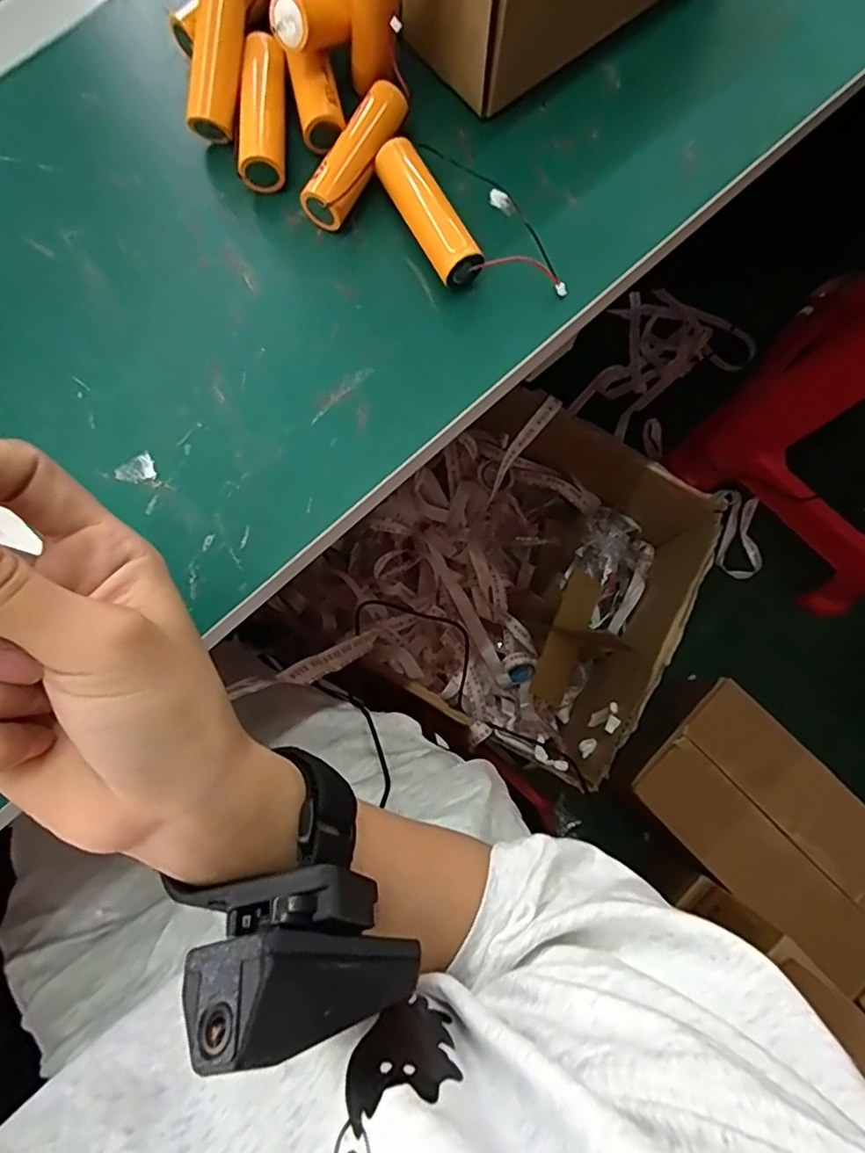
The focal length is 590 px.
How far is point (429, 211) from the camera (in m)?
0.27
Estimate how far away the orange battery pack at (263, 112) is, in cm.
29.2
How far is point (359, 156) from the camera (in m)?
0.28
